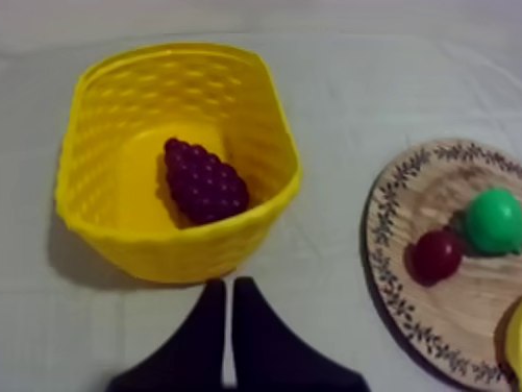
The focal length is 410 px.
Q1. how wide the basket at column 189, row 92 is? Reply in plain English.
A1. Best guess: 0.193 meters.

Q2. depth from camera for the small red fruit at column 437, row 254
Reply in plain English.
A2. 0.335 meters, roughly.

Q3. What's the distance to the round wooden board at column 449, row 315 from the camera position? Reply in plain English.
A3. Roughly 0.336 meters.

